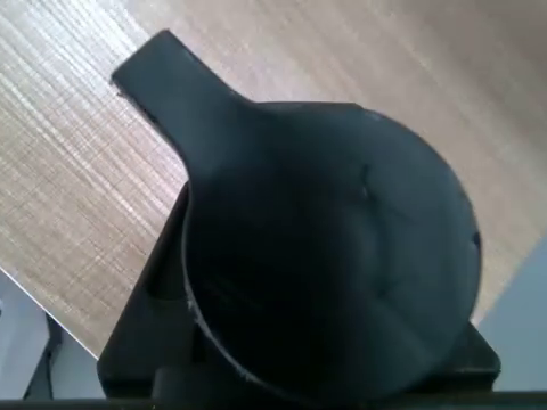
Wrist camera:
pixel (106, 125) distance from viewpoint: 19.1 cm
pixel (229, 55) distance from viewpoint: 21.6 cm
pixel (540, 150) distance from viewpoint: 27.2 cm
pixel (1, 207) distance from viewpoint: 17.2 cm
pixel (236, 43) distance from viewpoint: 21.8 cm
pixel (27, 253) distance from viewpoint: 17.3 cm
